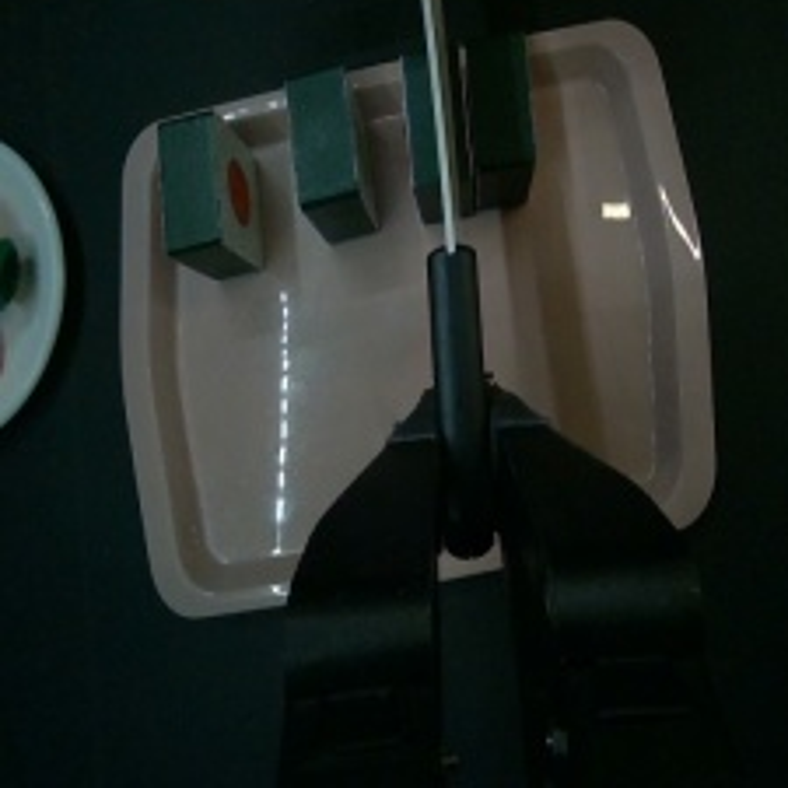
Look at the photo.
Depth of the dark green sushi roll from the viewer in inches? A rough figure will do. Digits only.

7

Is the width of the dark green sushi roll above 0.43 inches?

yes

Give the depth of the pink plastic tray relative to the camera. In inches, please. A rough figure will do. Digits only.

8

